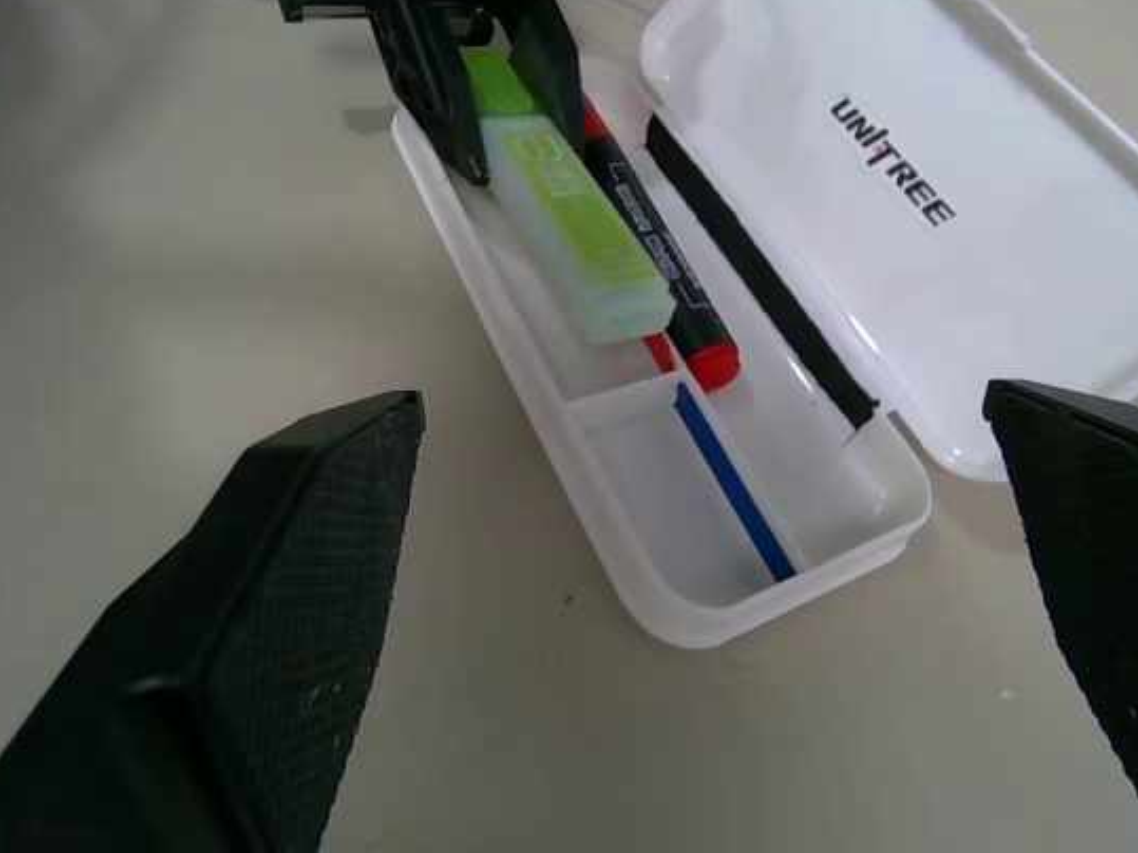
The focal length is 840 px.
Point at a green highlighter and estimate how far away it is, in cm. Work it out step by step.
Position in the image: (575, 235)
Endpoints: (514, 223), (588, 174)
Apparent size = √((588 − 514)² + (223 − 174)²) = 89 px
Real size ≈ 2.6 cm
Depth = focal length × real size / apparent size = 840 × 2.6 / 89 = 24.5 cm
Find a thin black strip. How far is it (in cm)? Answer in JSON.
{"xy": [687, 178], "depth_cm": 28.3}
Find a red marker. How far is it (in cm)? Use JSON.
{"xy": [697, 330], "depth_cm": 22.4}
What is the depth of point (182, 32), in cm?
28.3
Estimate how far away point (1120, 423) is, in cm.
7.9
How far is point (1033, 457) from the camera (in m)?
0.093
